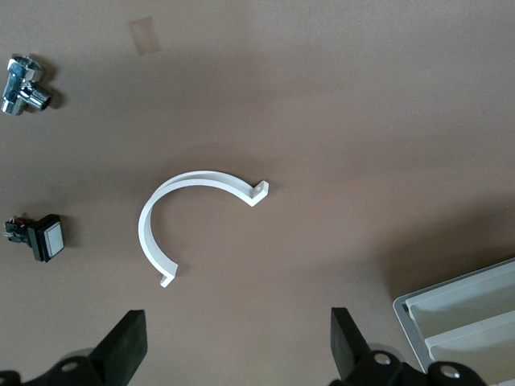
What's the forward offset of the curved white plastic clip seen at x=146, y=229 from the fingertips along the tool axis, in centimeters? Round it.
22 cm
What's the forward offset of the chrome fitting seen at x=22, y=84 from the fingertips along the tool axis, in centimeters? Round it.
15 cm
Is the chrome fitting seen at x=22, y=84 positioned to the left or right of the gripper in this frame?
left
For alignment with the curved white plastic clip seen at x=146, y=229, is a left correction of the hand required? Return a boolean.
true
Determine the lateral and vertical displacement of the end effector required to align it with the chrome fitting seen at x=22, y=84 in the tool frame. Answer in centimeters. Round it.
left 22 cm; up 16 cm
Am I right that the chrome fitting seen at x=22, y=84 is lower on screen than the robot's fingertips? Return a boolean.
false
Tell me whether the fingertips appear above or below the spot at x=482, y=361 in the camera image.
above
